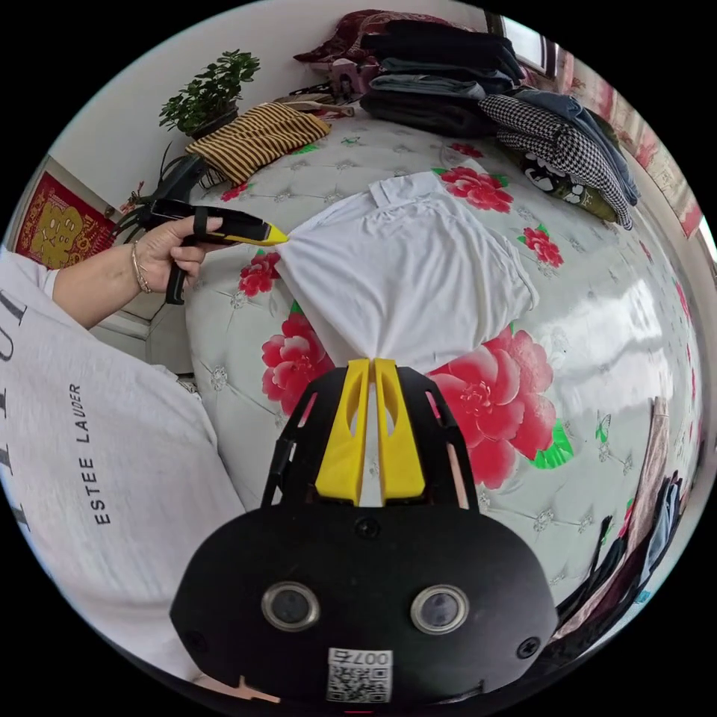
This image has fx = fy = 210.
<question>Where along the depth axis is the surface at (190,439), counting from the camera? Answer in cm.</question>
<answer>about 18.0 centimetres</answer>
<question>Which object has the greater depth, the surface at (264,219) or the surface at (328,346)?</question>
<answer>the surface at (264,219)</answer>
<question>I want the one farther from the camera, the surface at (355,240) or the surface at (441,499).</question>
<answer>the surface at (355,240)</answer>
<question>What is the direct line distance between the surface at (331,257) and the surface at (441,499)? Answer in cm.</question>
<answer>about 24.7 centimetres</answer>
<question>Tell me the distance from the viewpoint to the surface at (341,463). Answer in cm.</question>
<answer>about 6.6 centimetres</answer>
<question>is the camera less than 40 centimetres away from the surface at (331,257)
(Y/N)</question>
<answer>Y</answer>
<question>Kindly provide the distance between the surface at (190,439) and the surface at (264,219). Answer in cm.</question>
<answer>about 35.4 centimetres</answer>
